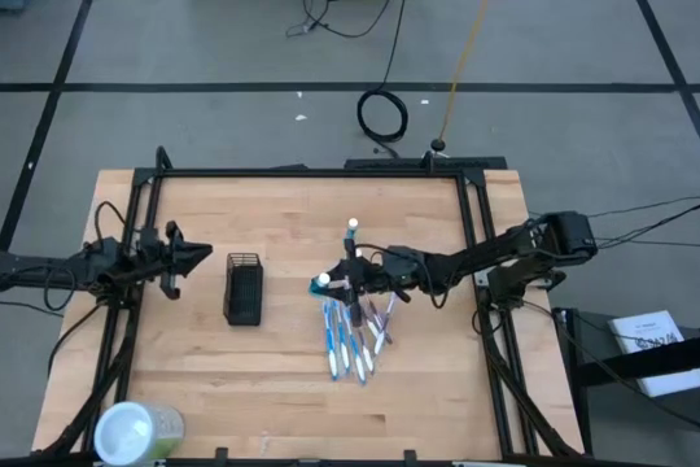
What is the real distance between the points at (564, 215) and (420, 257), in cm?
24.5
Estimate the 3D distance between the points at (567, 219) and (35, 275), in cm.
99.1
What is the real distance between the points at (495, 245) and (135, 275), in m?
0.686
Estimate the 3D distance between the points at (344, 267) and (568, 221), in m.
0.400
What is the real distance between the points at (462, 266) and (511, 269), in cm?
16.9
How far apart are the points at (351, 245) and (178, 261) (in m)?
0.352
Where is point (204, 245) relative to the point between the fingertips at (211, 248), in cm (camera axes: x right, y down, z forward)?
-1.6, -0.5, -0.1
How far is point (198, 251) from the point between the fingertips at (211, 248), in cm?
2.7
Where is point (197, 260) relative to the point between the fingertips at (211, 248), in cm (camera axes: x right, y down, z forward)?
-2.8, 2.4, -0.7
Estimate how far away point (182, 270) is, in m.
0.829
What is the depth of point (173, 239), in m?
0.884
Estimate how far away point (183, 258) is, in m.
0.824
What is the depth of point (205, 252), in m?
0.839
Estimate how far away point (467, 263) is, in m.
0.761
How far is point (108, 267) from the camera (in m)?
0.770
